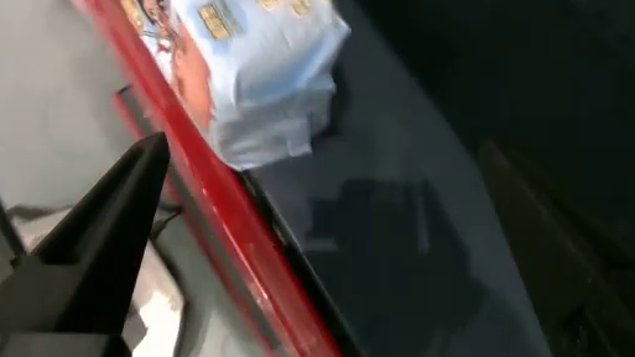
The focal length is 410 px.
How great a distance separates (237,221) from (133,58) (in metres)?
0.137

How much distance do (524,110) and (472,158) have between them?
2.24 inches

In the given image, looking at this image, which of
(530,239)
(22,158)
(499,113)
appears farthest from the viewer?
(22,158)

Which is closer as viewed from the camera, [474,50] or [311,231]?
[311,231]

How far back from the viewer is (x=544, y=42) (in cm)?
31.2

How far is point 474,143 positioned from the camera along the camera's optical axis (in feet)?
0.921

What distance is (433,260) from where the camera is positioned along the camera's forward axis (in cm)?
25.6

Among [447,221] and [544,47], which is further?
[544,47]

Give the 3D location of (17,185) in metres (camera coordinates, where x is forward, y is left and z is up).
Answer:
(0.965, 0.743, -0.019)

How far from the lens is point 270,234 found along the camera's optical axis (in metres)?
0.248

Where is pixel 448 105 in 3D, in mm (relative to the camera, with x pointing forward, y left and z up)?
(286, -90, 50)

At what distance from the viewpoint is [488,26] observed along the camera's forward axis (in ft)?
1.015

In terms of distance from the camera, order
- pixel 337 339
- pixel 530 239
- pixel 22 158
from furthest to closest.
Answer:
pixel 22 158, pixel 337 339, pixel 530 239

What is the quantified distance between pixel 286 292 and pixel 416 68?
0.578 ft

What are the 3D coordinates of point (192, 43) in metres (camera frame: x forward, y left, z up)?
(0.153, 0.048, 0.052)

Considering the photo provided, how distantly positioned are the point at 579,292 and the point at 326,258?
172mm

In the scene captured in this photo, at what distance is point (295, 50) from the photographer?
159mm

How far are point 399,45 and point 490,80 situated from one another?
0.070 metres

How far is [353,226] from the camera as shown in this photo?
10.02 inches

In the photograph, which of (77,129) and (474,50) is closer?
(474,50)

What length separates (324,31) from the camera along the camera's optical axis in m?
0.163

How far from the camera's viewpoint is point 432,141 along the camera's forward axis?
27.7 centimetres

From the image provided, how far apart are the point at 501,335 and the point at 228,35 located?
0.741 ft
